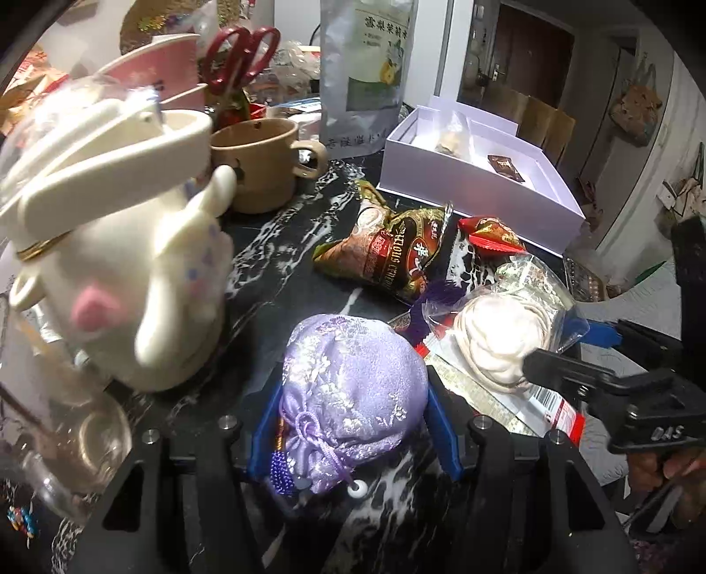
* **depth order point (396, 307) vs point (336, 133) - farther:** point (336, 133)
* **depth reading for point (199, 128) (cm):** 6.8
* **point (413, 454) vs point (466, 432) nearer:** point (466, 432)
* **larger camera distance point (349, 178) or point (245, 273):** point (349, 178)
